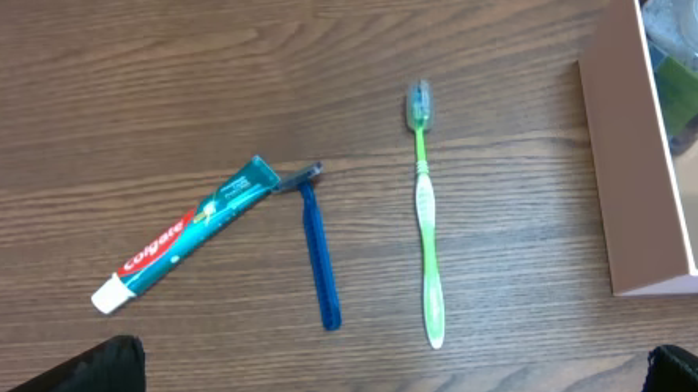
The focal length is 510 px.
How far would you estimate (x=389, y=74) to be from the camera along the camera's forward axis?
1.311ft

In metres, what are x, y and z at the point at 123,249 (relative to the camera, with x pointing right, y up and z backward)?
(-0.161, -0.038, -0.385)

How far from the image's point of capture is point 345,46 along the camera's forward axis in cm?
41.3

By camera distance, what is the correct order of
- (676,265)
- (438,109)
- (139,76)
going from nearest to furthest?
(676,265) → (438,109) → (139,76)

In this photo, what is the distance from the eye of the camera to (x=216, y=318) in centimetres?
36.1

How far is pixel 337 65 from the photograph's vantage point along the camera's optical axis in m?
0.41

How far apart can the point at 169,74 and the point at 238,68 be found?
0.06 metres

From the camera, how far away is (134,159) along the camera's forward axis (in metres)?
0.41

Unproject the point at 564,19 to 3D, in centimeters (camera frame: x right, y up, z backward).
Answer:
(17.5, 14.3, -39.5)

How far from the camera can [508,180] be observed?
0.36 m

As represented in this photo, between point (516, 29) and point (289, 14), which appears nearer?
point (516, 29)

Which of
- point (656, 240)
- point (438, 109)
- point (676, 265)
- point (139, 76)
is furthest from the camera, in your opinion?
point (139, 76)

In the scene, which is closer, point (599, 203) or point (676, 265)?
point (676, 265)

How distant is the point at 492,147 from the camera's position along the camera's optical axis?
1.219 feet

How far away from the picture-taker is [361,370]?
338 millimetres

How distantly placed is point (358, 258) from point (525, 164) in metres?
0.14

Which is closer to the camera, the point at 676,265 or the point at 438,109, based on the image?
the point at 676,265

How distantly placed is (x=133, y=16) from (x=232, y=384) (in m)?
0.31

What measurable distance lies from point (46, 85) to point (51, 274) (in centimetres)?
15.8

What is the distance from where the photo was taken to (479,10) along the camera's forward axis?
16.04 inches

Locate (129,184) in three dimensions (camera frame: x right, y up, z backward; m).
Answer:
(-0.163, 0.009, -0.399)

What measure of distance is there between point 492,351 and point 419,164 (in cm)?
13.7

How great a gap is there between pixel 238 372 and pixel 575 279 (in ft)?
0.77
